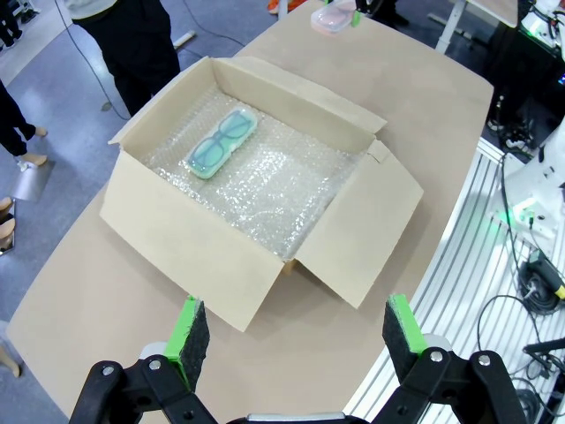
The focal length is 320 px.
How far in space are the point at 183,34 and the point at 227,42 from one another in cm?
39.9

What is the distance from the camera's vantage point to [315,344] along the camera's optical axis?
0.472m

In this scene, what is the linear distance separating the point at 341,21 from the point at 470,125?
386mm

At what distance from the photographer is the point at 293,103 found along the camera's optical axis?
0.557 m

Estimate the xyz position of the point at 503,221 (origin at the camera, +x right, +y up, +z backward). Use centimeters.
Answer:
(57.6, -1.1, -69.7)

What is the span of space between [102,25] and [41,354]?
1008 mm

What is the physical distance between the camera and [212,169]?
1.823 feet

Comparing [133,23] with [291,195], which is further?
[133,23]

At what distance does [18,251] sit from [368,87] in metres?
2.047

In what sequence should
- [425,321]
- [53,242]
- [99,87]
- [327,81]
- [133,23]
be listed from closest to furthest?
[425,321] < [327,81] < [133,23] < [53,242] < [99,87]

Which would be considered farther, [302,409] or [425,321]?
[425,321]

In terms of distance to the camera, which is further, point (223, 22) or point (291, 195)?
point (223, 22)

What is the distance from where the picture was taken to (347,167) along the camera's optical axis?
1.846 feet

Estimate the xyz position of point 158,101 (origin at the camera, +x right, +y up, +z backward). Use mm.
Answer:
(-233, 217, -543)

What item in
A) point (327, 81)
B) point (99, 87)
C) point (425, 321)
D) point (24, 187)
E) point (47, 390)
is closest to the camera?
point (47, 390)

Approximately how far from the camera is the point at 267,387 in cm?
44.7

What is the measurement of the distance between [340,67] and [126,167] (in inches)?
20.57

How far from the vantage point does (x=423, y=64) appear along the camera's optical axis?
0.713 m

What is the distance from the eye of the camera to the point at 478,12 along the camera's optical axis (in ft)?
7.599

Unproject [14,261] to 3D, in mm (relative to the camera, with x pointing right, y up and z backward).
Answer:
(-1635, -267, -1451)

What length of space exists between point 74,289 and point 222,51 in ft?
6.477

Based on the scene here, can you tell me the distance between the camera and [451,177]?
58.3cm

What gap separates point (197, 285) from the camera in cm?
46.1
